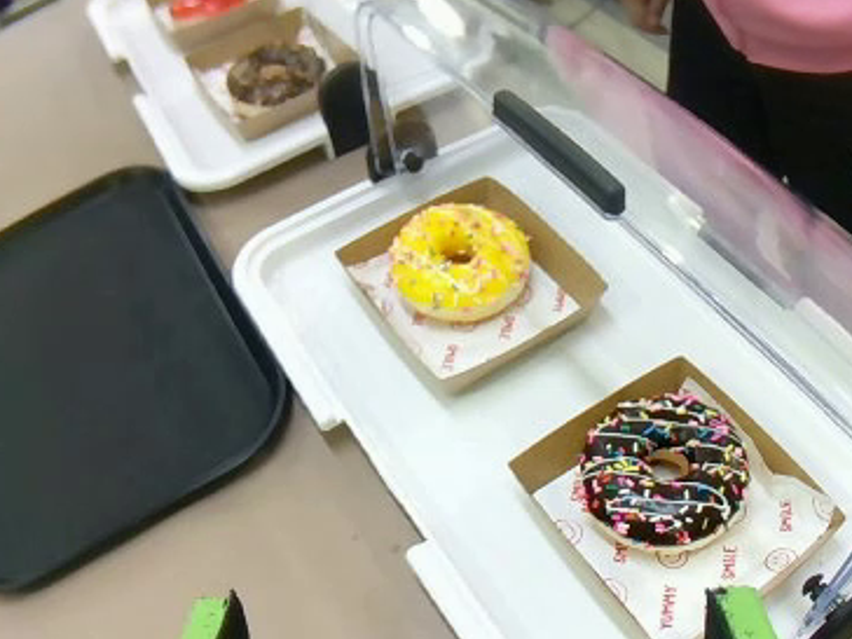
the yellow donut width - 89 mm
camera range to the black tray - 546 mm
